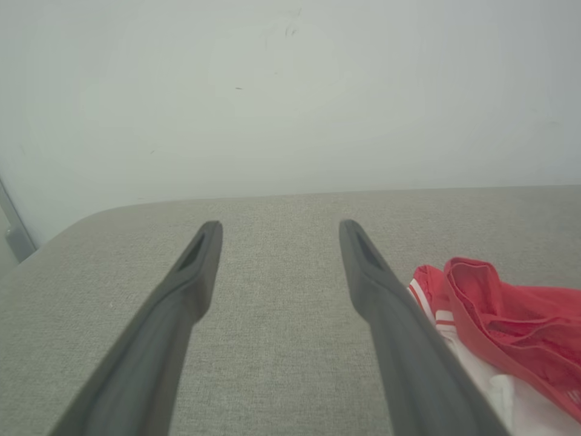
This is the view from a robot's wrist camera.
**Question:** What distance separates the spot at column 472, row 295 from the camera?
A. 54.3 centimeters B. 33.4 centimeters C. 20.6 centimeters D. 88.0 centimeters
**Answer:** C.

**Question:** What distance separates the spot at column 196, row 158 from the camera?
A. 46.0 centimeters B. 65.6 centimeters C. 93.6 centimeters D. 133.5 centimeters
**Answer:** B.

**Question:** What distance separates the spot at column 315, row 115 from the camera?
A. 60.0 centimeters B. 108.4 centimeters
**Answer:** A.

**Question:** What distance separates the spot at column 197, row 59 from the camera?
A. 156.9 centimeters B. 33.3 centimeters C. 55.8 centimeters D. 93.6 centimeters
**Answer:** C.

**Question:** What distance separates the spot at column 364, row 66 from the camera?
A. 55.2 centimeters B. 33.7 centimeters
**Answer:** A.

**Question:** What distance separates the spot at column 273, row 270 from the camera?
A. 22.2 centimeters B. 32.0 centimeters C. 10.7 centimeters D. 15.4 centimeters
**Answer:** B.

